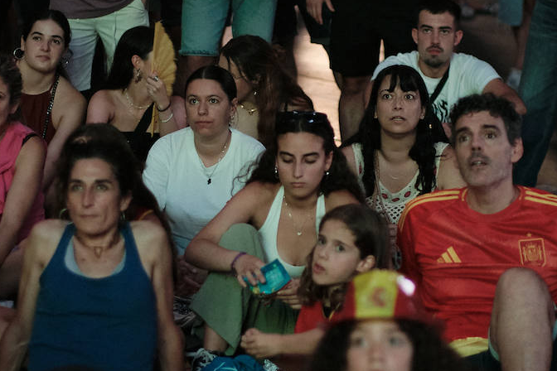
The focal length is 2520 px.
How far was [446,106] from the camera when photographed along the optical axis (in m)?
11.7

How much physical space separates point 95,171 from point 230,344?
130cm

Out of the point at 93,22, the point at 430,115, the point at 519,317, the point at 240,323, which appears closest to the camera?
the point at 519,317

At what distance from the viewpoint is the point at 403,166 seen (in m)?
10.6

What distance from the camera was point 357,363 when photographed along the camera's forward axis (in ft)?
19.4

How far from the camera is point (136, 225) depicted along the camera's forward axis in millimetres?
8299

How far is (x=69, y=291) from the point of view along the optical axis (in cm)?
799

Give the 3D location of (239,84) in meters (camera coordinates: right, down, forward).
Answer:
(-0.18, -0.47, 11.83)

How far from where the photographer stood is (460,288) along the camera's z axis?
8.73 metres

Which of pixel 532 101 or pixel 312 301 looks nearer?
pixel 312 301

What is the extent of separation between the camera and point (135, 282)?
804 centimetres

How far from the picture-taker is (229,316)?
9176mm

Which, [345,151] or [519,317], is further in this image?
[345,151]

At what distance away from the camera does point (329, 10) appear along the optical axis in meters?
13.7

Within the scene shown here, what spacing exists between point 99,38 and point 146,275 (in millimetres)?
5164

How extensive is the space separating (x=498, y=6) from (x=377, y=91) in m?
9.23

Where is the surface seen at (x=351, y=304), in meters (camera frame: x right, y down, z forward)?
(0.18, 0.29, 6.14)

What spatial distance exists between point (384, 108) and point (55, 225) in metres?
2.54

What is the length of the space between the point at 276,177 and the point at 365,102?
3.82 m

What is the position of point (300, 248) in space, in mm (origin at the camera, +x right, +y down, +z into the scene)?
(83, 238, 9591)

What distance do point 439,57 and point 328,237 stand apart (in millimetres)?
3490

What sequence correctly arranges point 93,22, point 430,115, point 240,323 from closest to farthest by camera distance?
point 240,323 < point 430,115 < point 93,22

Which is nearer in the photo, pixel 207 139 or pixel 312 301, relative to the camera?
pixel 312 301
